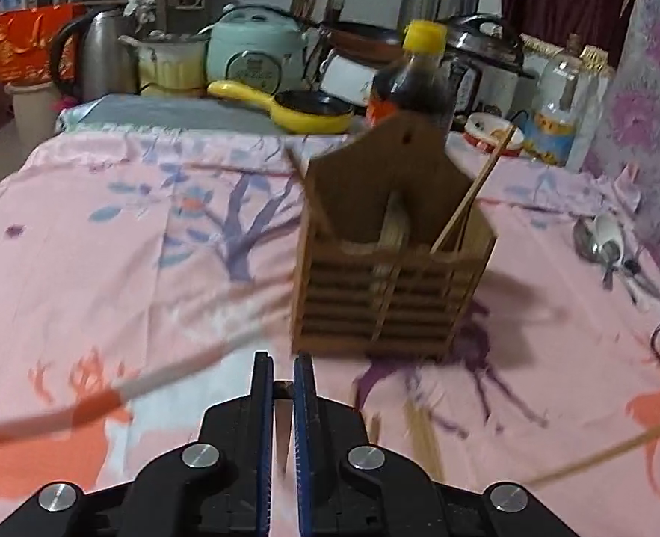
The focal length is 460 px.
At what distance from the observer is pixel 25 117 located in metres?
1.637

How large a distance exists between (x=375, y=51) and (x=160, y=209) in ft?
2.006

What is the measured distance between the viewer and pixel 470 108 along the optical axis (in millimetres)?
967

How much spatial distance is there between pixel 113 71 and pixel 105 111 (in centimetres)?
16.7

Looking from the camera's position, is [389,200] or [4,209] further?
[4,209]

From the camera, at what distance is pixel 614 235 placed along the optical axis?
65.1 cm

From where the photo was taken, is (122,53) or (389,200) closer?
(389,200)

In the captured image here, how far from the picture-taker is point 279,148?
69.1cm

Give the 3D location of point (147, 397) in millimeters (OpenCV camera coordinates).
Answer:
(-139, 102, 327)

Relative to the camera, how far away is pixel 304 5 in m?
2.175

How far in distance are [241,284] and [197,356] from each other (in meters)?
0.100

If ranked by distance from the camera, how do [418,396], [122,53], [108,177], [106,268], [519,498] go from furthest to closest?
[122,53], [108,177], [106,268], [418,396], [519,498]

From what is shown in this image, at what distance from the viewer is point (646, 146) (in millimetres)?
669

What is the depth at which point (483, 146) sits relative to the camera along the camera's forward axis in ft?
2.648

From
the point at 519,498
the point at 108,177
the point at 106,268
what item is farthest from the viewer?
the point at 108,177

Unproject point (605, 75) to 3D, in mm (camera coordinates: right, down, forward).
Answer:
(571, -380, 755)

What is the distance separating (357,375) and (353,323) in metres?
0.045

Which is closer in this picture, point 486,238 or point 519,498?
point 519,498

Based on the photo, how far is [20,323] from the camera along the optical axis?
348 millimetres

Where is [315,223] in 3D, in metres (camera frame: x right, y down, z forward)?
(-0.010, -0.031, 0.320)

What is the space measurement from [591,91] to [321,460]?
1000mm

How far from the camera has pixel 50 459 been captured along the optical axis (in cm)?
26.3

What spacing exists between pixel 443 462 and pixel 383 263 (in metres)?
0.162
